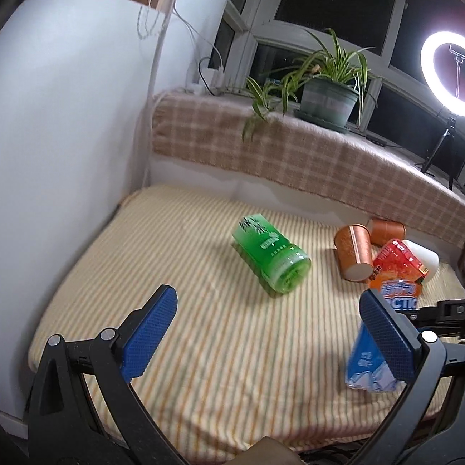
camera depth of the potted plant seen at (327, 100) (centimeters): 42.8
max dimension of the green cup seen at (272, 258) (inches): 4.8
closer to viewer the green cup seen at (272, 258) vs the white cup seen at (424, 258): green cup
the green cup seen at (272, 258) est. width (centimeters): 5.6
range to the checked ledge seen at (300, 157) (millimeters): 416
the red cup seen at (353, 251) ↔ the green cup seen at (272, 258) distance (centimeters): 15.0
